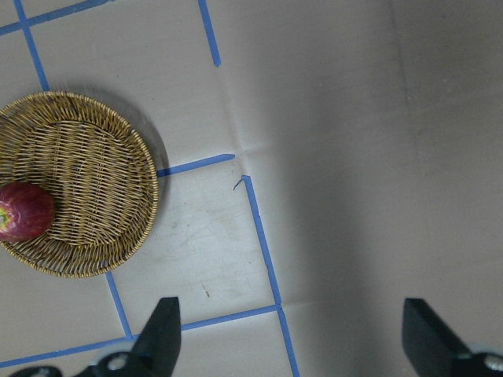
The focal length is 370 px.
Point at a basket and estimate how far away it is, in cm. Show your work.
Position in the image: (65, 143)
Opposite edges: (79, 95), (79, 276)
Size in the image = 276 - 95 = 181 px
Actual size ≈ 24.3 cm
Distance = focal length × actual size / size in the image = 370 × 24.3 / 181 = 49.7 cm
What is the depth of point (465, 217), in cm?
53.0
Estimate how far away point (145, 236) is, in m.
0.490
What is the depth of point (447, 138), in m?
0.502
